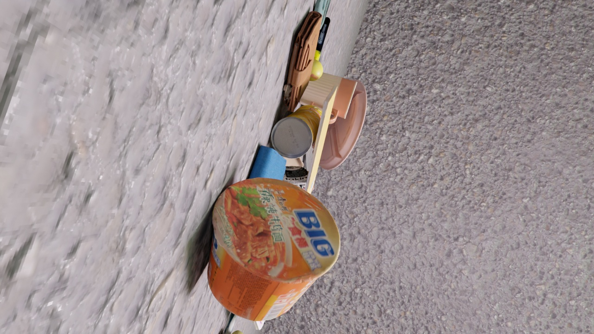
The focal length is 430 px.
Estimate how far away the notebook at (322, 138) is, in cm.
76.8
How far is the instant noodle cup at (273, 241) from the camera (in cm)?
51.3
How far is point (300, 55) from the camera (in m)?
0.670
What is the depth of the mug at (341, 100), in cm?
91.7
